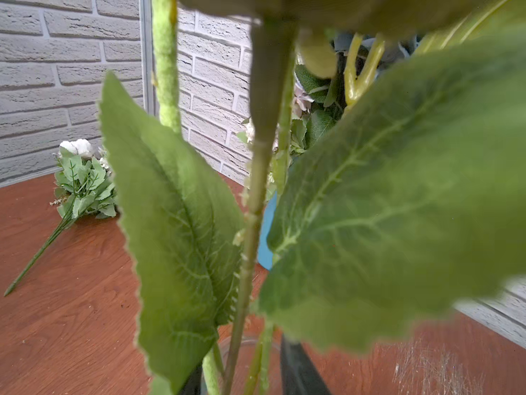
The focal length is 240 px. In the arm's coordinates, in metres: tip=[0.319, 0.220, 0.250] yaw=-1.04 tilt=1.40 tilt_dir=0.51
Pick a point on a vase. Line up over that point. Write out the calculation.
Vase: pixel (272, 375)
Spot straight below the gripper: (238, 346)
Gap right in the image ≈ 0.008 m
Gap up in the image ≈ -0.015 m
Image right, in the arm's axes = (cos(yaw), sin(yaw)) = (cos(-1.04), sin(-1.04)) = (0.506, -0.862)
Image up, in the arm's axes = (-sin(yaw), cos(yaw)) = (0.862, 0.506)
Move = gap right · image right + gap up · image up = 0.008 · (0.506, -0.862) + (-0.015) · (0.862, 0.506) = (-0.009, -0.014) m
Target = tip + move = (0.319, 0.220) + (-0.009, -0.014) = (0.310, 0.206) m
Distance to move = √((-0.009)² + (-0.014)²) = 0.017 m
Already lined up (within 0.02 m)? 0.017 < 0.02, so yes
